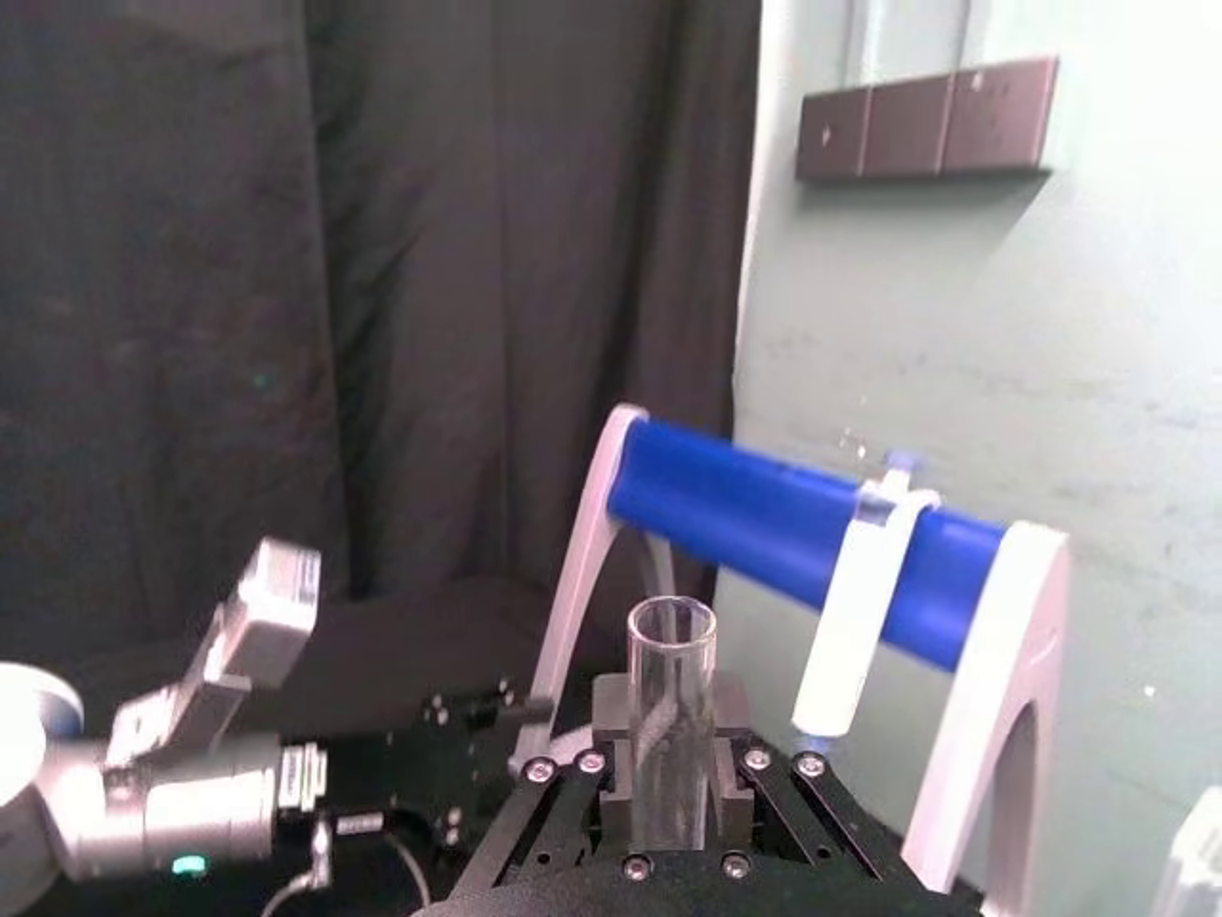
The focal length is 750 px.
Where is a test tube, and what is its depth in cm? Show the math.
Pixel: (673, 629)
Endpoints: (631, 723), (713, 723)
Apparent span = 713 - 631 = 82 px
Physical span ≈ 1.5 cm
Depth = focal length · physical span / apparent span = 750 · 1.5 / 82 = 13.7 cm
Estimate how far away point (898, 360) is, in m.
0.815
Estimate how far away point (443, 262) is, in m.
0.781
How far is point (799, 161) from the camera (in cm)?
83.4
